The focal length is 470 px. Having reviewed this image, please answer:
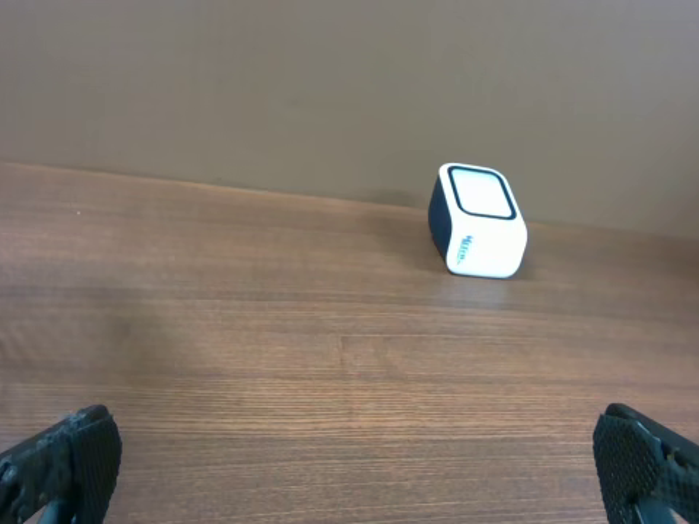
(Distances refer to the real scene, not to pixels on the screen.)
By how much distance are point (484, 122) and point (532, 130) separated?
0.070 m

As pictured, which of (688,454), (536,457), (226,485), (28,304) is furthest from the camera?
(28,304)

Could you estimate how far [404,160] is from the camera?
626 mm

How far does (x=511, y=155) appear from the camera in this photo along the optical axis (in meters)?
0.639

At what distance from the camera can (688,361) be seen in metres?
0.454

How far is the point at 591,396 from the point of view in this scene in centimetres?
38.7

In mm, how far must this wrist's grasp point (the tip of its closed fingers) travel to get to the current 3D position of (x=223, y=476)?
212

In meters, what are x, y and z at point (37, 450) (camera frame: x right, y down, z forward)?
(-0.049, 0.029, 0.074)

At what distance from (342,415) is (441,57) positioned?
0.436 metres

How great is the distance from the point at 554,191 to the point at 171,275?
1.754 ft

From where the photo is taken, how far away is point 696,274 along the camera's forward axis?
64.3 centimetres

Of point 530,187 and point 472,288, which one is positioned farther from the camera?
point 530,187

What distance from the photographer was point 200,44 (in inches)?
20.64

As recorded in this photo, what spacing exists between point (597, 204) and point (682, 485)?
720 mm

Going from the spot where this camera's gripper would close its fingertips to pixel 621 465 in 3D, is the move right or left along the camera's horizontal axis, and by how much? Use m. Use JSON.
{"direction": "right", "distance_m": 0.048}

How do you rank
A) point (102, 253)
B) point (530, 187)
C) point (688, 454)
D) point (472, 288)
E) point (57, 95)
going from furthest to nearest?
point (530, 187), point (57, 95), point (472, 288), point (102, 253), point (688, 454)

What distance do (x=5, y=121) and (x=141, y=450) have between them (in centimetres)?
46.8

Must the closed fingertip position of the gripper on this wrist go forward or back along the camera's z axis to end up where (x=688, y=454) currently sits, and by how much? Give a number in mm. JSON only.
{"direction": "back", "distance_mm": 26}

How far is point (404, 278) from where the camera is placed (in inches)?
19.43

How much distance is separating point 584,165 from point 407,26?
1.060ft

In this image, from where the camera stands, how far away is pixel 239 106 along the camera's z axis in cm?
56.6

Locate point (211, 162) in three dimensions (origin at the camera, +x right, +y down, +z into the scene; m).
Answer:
(-0.172, -0.125, 0.599)

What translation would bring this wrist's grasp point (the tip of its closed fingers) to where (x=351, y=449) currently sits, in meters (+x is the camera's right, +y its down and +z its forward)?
(0.000, 0.087, 0.209)

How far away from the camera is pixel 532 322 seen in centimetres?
46.5

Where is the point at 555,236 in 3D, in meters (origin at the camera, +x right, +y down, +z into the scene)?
(0.293, -0.036, 0.661)

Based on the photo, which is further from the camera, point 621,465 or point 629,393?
point 629,393

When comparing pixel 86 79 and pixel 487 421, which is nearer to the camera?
pixel 487 421
